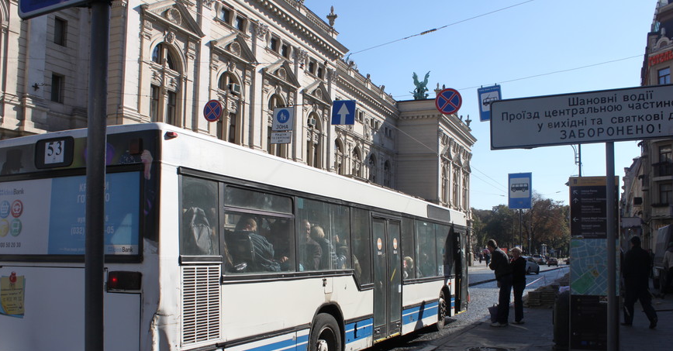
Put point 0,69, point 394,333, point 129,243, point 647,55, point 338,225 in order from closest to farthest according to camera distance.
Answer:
point 129,243 → point 338,225 → point 394,333 → point 0,69 → point 647,55

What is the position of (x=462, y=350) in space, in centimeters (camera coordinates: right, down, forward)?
(206, 286, 1018)

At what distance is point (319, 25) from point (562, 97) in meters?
40.3

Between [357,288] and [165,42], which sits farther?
[165,42]

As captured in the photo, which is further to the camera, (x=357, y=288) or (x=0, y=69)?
(x=0, y=69)

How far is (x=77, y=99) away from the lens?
26921 mm

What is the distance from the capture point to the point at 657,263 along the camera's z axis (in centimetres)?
2668

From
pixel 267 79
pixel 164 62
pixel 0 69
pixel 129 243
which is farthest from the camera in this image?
pixel 267 79

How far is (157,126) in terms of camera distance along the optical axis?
5590mm

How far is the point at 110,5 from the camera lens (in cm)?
440

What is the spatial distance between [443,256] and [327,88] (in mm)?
34007

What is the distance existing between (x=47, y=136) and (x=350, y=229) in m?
4.42

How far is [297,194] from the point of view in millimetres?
7743

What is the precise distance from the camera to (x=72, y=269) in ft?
19.2

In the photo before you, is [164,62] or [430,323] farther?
[164,62]

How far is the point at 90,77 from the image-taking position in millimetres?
4329

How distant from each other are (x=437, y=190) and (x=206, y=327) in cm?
6736

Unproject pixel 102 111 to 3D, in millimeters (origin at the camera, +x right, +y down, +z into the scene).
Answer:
(-1592, -438, 4254)

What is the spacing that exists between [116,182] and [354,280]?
445 cm

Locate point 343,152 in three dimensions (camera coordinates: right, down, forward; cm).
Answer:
(58, -206, 5519)

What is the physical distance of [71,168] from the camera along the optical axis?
6061mm

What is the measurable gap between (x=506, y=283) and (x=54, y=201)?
32.9 feet

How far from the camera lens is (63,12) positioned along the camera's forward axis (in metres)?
26.0
